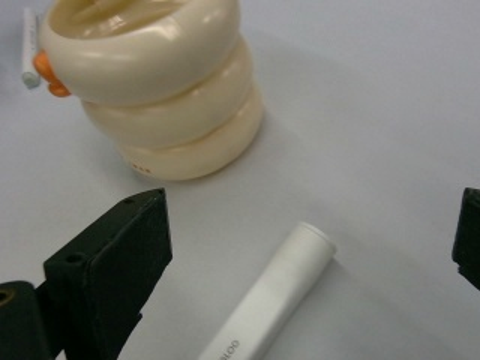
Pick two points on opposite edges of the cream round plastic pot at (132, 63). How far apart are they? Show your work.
Actual size ≈ 8.0 cm
Opposite edges: (47, 53), (228, 53)
Apparent size = 228 - 47 = 181 px
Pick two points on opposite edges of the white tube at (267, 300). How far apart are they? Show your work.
Actual size ≈ 2.2 cm
Opposite edges: (251, 288), (288, 316)
Apparent size = √((288 - 251)² + (316 - 288)²) = 46 px
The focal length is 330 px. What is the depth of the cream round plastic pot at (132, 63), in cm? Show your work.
Depth = focal length · actual size / apparent size = 330 · 8.0 / 181 = 14.6 cm
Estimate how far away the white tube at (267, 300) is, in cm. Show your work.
Depth = focal length · actual size / apparent size = 330 · 2.2 / 46 = 15.8 cm
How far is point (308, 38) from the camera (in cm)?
28.4
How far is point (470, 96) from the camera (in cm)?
22.3
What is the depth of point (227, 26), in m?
0.154
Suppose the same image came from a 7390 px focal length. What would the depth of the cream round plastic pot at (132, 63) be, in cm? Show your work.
Depth = focal length · actual size / apparent size = 7390 · 8.0 / 181 = 326.6 cm
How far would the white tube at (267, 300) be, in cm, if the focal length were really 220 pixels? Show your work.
Depth = focal length · actual size / apparent size = 220 · 2.2 / 46 = 10.5 cm
